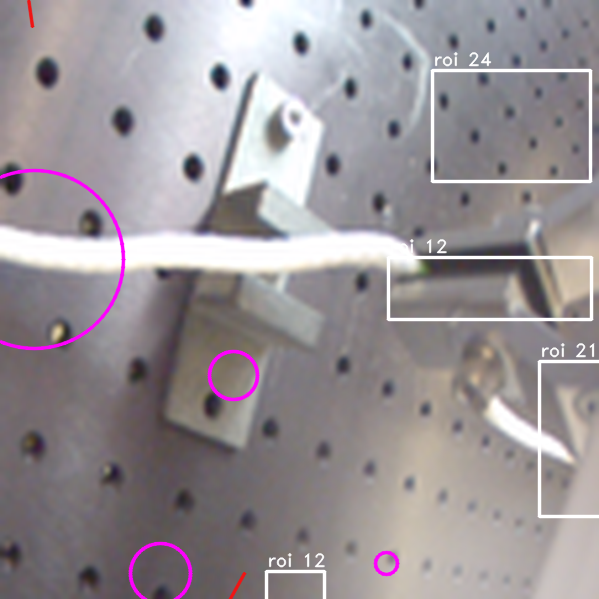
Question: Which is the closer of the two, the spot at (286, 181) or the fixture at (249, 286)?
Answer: The fixture at (249, 286).

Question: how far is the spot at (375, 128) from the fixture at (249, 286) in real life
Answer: 0.089 metres.

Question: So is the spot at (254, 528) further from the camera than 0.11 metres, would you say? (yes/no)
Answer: Yes.

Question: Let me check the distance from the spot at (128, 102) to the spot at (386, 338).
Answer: 0.118 metres.

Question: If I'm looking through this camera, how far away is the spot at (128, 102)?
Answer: 0.151 metres.

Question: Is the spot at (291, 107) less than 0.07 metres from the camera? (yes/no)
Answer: No.

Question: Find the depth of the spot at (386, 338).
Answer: 0.214 metres.

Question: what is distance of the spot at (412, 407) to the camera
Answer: 0.224 metres.

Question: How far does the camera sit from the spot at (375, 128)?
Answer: 0.207 metres.

